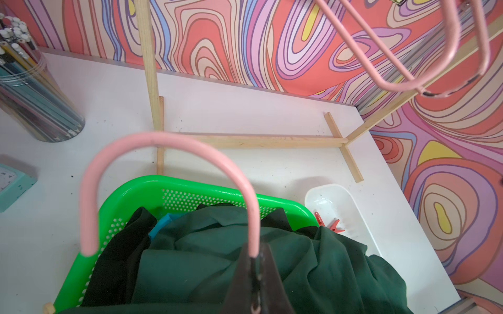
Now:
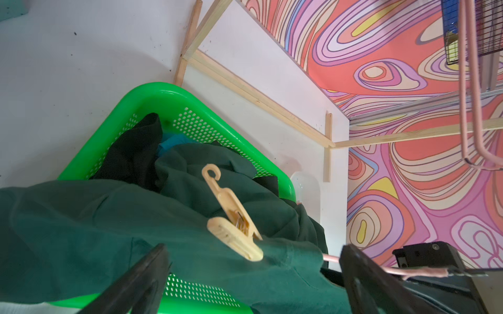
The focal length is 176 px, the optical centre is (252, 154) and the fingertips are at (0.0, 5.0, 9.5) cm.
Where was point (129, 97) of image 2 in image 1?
[104, 208]
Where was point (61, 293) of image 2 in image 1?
out of view
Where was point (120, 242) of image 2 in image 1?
out of view
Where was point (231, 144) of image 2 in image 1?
[219, 199]
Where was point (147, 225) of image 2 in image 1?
out of view
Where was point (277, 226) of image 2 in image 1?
[290, 268]
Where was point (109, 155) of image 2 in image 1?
[98, 268]
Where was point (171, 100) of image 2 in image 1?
[147, 189]
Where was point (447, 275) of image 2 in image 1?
out of view
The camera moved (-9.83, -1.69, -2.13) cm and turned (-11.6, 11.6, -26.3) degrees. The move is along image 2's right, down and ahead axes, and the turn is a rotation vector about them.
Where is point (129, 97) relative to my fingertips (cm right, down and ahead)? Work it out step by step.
Match in image 1: (104, 208)
Lens distortion: small
With the camera's turn undone = (104, 208) rotated by (11.6, -11.6, 26.3) degrees = (28, 84)
Shift in x = 28 − 129 = -101 px
Pixels from centre = 28 − 252 = -224 px
Depth = (focal length × move right − pixels from centre × move ahead) / shift = (176 × (-9.83) − (-224) × (-2.13)) / (-101) = (-1730.08 − 477.12) / (-101) = -2207.2 / (-101) = 21.9 cm
Right of the camera ≈ -15.4 cm
Down from the camera ≈ -6.6 cm
Offset = (right, down, depth) − fingertips = (-15.4, -6.6, 21.9) − (0.0, 5.0, 9.5) = (-15.4, -11.6, 12.4) cm
Between the fingers? no
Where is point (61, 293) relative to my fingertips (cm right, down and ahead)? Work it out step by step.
Match in image 1: out of view, so can't triangulate
Depth ≈ 16.7 cm
Right of the camera ≈ -18.2 cm
Down from the camera ≈ 12.4 cm
Offset = (right, down, depth) − fingertips = (-18.2, 12.4, 16.7) − (0.0, 5.0, 9.5) = (-18.2, 7.4, 7.2) cm
Between the fingers? no
